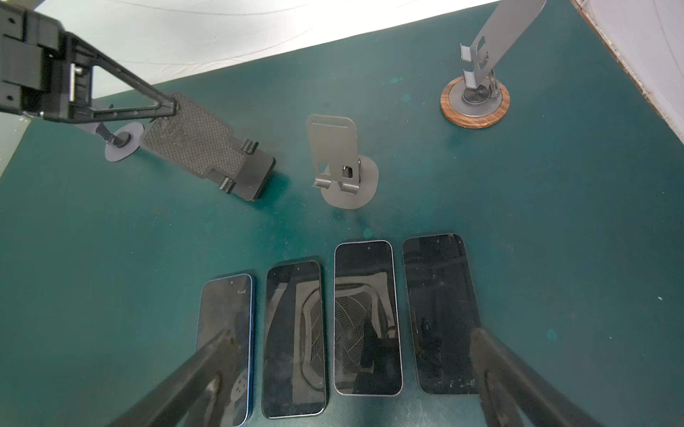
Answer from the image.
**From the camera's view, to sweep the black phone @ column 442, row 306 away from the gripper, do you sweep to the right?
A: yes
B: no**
A

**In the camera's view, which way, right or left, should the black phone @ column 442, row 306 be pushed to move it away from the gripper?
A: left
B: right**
B

